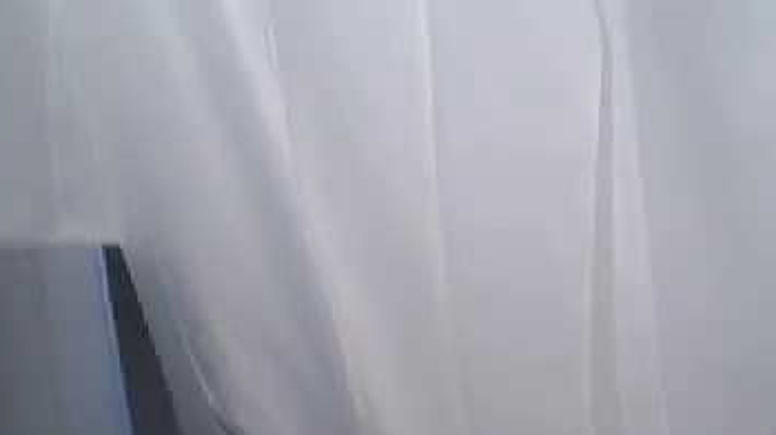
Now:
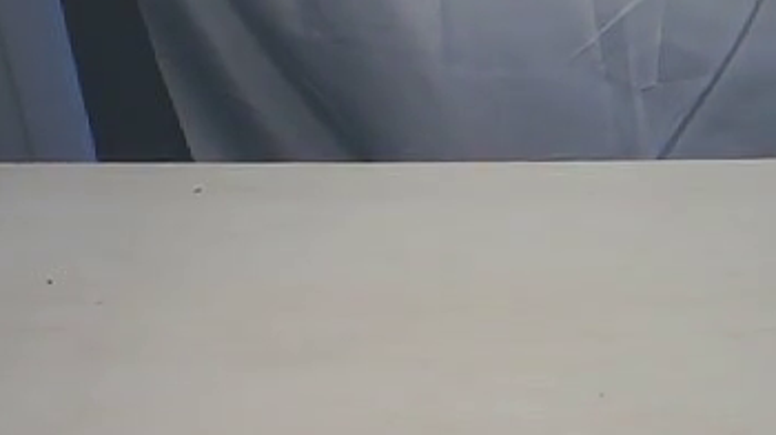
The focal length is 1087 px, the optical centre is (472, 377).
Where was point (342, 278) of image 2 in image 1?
out of view
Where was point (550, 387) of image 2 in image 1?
out of view
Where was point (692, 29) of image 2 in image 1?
out of view
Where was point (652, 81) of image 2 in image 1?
out of view
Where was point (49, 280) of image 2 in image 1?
out of view
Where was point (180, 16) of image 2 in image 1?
out of view
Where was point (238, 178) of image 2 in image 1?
out of view
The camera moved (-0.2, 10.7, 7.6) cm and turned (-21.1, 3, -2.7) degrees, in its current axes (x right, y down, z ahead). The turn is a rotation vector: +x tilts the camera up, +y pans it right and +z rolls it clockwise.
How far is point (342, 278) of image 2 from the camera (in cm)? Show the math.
Match in image 1: out of view, so can't triangulate
Depth ≈ 55.7 cm
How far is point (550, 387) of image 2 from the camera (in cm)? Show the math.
Match in image 1: out of view, so can't triangulate
Depth ≈ 47.2 cm
